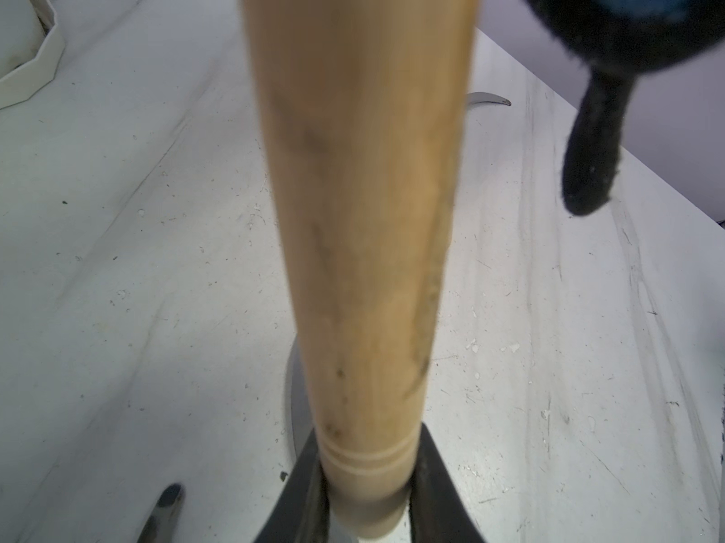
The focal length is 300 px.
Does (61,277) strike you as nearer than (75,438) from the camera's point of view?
No

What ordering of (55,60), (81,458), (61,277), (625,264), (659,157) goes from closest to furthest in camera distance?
(81,458)
(61,277)
(55,60)
(625,264)
(659,157)

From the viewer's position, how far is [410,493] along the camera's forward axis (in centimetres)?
7.9

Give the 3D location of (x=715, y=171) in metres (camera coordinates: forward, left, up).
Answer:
(0.431, -0.523, 0.139)

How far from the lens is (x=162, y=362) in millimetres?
173

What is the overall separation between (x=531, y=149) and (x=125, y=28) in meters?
0.429

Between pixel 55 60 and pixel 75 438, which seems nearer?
pixel 75 438

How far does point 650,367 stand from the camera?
26.3cm

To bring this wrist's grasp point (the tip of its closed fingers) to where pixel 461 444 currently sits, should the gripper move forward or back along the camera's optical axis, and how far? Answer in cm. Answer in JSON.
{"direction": "forward", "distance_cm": 9.8}

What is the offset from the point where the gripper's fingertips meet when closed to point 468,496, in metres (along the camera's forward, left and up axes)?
(0.086, -0.060, -0.077)

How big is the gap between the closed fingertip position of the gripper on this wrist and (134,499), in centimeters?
13.1

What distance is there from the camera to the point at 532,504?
0.619ft

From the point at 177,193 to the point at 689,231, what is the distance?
22.82 inches

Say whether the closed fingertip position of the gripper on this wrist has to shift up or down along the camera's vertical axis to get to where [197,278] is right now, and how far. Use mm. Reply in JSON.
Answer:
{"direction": "up", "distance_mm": 45}

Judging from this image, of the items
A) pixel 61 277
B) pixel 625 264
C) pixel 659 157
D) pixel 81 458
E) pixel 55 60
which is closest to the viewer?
pixel 81 458

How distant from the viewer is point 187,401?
0.169 meters

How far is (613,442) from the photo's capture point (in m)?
0.222

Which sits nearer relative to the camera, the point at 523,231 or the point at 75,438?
the point at 75,438

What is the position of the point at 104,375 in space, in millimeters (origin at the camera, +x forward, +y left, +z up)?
(164, 133, -51)

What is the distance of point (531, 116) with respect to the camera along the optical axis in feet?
1.315

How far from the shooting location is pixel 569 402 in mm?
227

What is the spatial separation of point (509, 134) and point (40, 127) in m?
0.431

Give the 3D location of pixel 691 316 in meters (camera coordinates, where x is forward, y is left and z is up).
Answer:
(0.308, -0.345, -0.044)

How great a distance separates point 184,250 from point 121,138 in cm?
10.0

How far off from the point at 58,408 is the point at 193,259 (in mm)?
93

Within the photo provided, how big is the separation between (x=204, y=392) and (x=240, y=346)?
0.093 feet

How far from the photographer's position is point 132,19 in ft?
0.923
